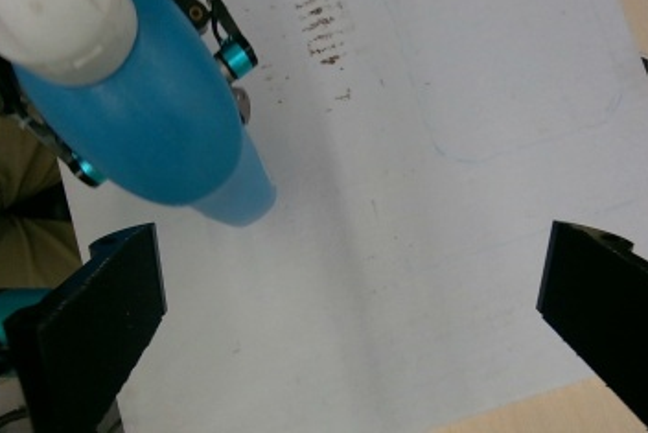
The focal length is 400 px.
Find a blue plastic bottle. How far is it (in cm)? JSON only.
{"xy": [148, 122], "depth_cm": 11.1}
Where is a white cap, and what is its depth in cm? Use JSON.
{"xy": [61, 32], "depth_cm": 8.9}
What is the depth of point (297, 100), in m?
0.334
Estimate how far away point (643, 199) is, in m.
0.333
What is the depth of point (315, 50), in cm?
33.9
